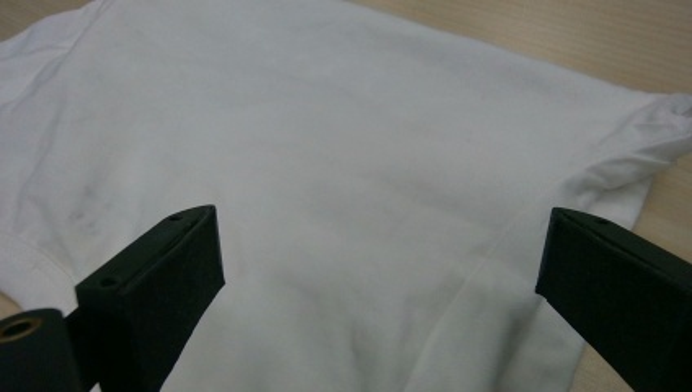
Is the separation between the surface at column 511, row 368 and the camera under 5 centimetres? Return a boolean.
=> False
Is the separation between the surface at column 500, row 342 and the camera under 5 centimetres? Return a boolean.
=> False
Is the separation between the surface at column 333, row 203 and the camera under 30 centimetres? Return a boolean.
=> True
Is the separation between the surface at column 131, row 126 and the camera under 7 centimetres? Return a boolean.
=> False
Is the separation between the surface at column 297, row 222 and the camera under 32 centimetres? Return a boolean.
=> True
